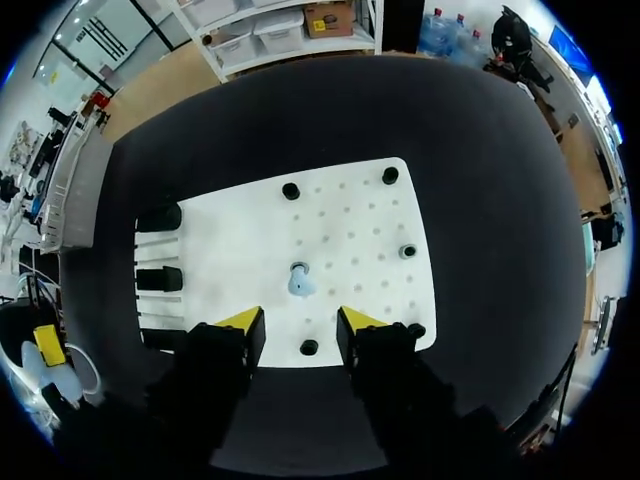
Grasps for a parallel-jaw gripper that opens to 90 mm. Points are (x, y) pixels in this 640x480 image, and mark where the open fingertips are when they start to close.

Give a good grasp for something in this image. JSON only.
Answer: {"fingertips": [[177, 317], [185, 241]]}

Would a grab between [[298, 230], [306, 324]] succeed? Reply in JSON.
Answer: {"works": true}

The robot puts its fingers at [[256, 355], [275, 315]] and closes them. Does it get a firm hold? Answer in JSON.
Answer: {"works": false, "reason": "misses"}

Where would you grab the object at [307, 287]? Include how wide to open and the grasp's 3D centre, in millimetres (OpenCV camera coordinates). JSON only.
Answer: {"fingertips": [[280, 290], [324, 265]], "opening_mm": 36, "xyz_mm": [-4, 32, 148]}

